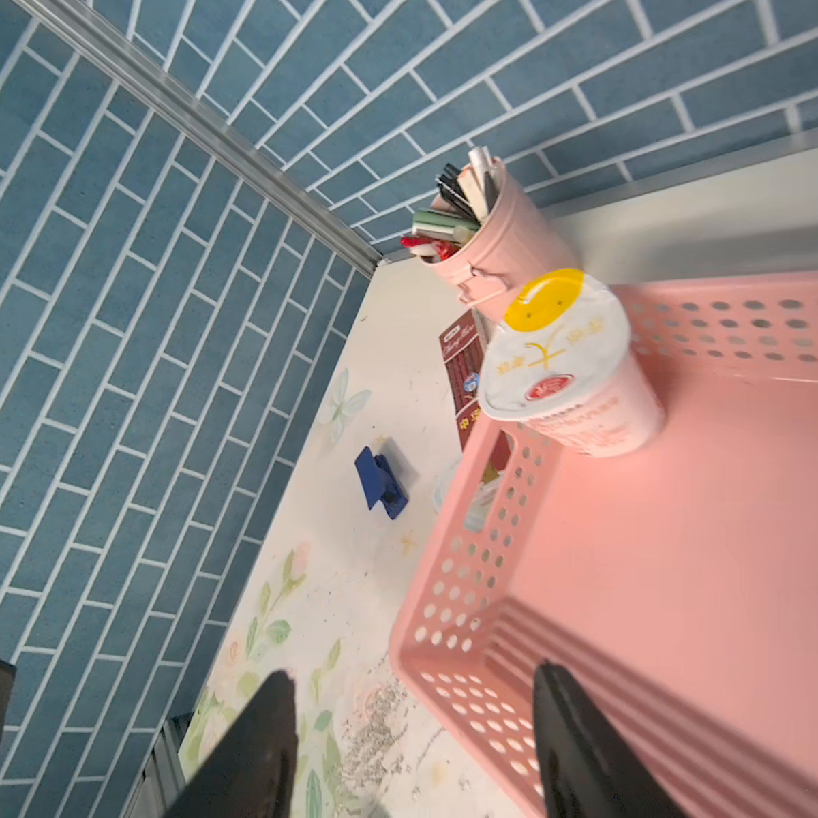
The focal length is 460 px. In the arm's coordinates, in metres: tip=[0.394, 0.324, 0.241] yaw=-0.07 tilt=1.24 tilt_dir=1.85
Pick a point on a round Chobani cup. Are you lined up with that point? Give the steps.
Round Chobani cup: pixel (563, 379)
Going straight down, the gripper lands at: (731, 743)
Offset right in the image ≈ 0.000 m
Offset up in the image ≈ 0.155 m
Image right, in the arm's axes = (cos(yaw), sin(yaw)) = (cos(-0.07), sin(-0.07)) = (0.998, -0.070)
Image up, in the arm's axes = (-sin(yaw), cos(yaw)) = (0.070, 0.998)
Move = offset right × image right + offset up × image up = 0.000 × (0.998, -0.070) + 0.155 × (0.070, 0.998) = (0.011, 0.155) m
Target = tip + move = (0.394, 0.324) + (0.011, 0.155) = (0.405, 0.479) m
Distance to move = √(0.011² + 0.155²) = 0.155 m
Lined up (within 0.02 m)? 0.155 ≥ 0.02, so no
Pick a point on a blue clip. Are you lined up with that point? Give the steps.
Blue clip: pixel (381, 487)
Going straight down, the gripper lands at: (731, 743)
Offset right in the image ≈ -0.231 m
Offset up in the image ≈ 0.208 m
Image right, in the arm's axes = (cos(yaw), sin(yaw)) = (cos(-0.07), sin(-0.07)) = (0.998, -0.070)
Image up, in the arm's axes = (-sin(yaw), cos(yaw)) = (0.070, 0.998)
Move = offset right × image right + offset up × image up = -0.231 × (0.998, -0.070) + 0.208 × (0.070, 0.998) = (-0.216, 0.224) m
Target = tip + move = (0.394, 0.324) + (-0.216, 0.224) = (0.178, 0.548) m
Distance to move = √((-0.216)² + 0.224²) = 0.311 m
Lined up (within 0.02 m)? 0.311 ≥ 0.02, so no
